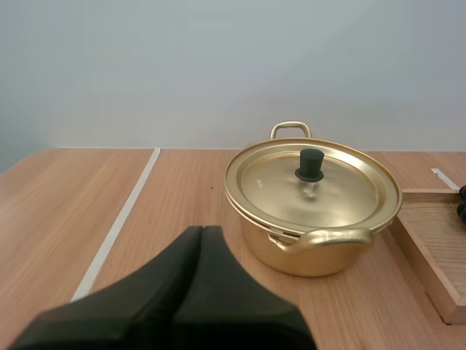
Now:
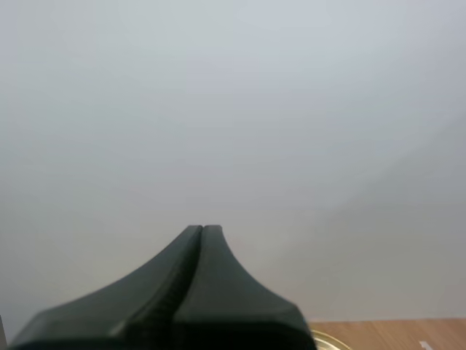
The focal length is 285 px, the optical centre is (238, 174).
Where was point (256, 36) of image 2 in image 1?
out of view
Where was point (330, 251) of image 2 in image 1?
[351, 65]
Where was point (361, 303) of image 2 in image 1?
[374, 132]
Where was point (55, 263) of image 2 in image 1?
[10, 71]
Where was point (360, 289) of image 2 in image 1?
[376, 116]
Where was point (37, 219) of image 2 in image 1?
out of view
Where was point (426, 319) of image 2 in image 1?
[440, 152]
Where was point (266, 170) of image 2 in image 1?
out of view
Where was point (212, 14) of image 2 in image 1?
out of view
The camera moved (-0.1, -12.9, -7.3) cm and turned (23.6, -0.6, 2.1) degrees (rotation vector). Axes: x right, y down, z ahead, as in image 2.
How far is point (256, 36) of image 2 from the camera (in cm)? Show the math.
In image 1: out of view, so can't triangulate
Depth ≈ 45.8 cm
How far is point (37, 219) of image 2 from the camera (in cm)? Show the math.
In image 1: out of view, so can't triangulate
Depth ≈ 51.8 cm
